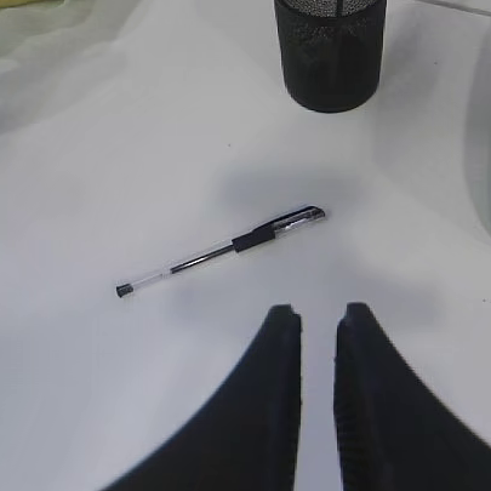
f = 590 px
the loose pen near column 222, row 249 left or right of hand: left
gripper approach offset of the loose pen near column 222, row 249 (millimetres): 267
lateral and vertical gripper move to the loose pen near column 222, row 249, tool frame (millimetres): 60 left and 132 down
